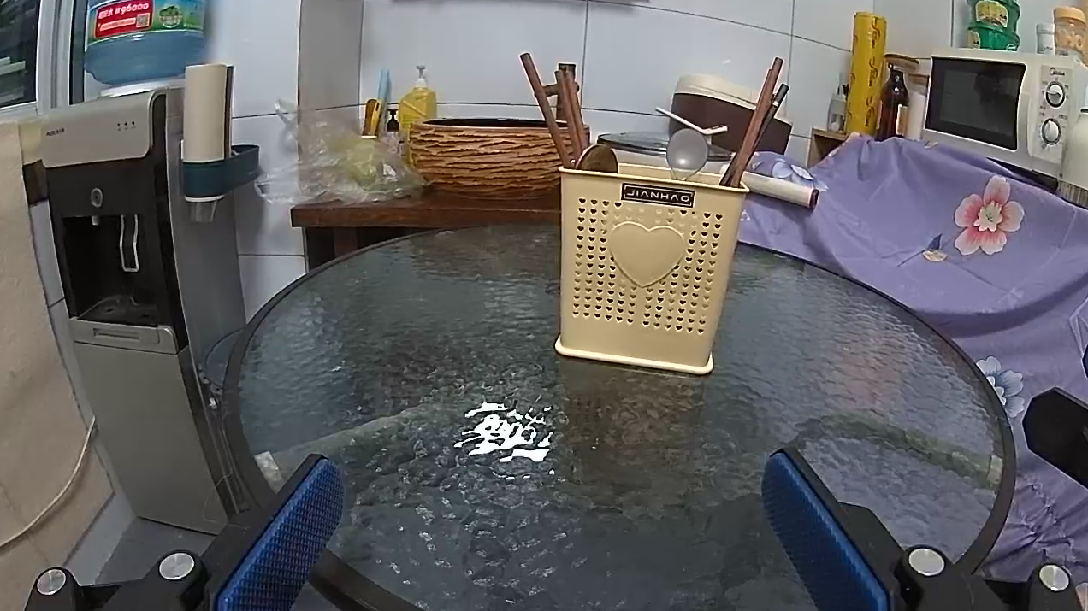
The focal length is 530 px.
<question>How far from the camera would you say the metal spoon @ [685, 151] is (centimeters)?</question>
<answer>About 41.9 centimeters.</answer>
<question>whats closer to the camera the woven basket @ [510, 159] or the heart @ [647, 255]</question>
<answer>That would be the heart.</answer>
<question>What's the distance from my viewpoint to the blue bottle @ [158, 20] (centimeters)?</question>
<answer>I'd say 61.7 centimeters.</answer>
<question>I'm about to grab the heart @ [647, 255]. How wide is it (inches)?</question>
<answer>The heart @ [647, 255]: about 2.2 inches.</answer>
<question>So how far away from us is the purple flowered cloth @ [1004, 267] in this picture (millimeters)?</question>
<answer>Roughly 638 millimeters from the viewpoint.</answer>
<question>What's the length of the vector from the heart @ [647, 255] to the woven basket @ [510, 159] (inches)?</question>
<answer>The distance is about 24.4 inches.</answer>
